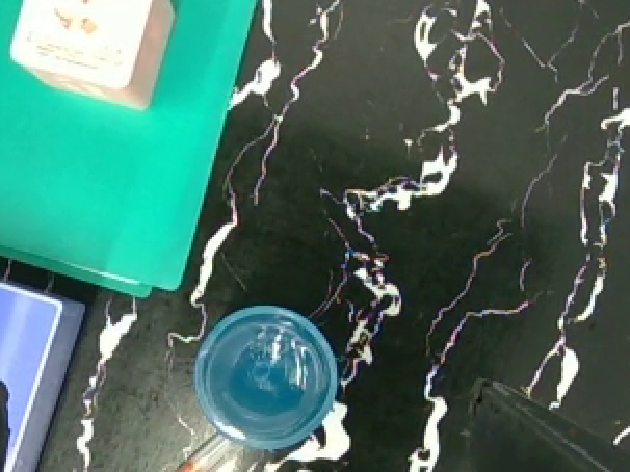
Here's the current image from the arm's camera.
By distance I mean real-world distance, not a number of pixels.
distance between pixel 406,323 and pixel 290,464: 98 mm
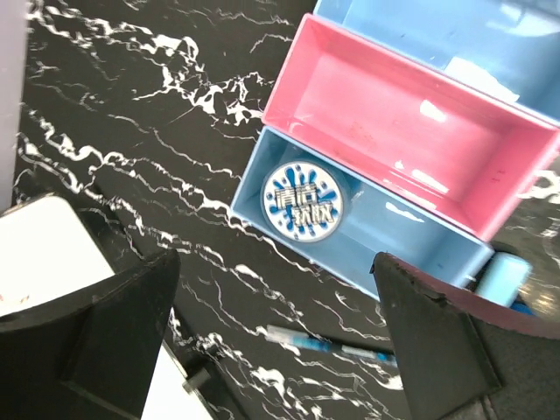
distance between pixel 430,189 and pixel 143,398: 253 mm
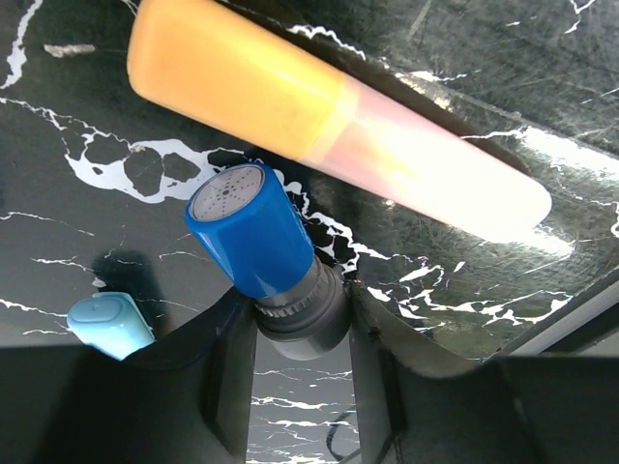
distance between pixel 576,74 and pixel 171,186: 115 mm
